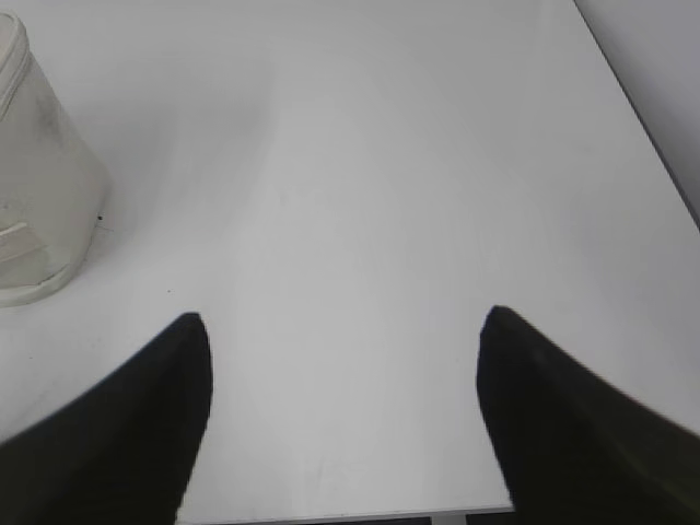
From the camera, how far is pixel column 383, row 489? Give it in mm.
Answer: 278 mm
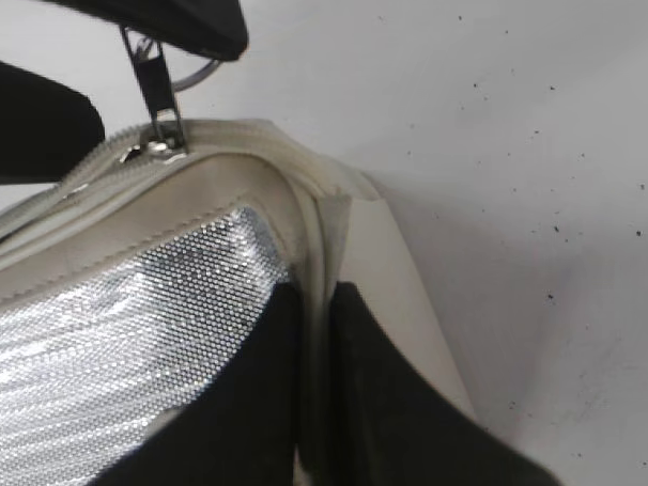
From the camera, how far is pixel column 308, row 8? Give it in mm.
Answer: 195 mm
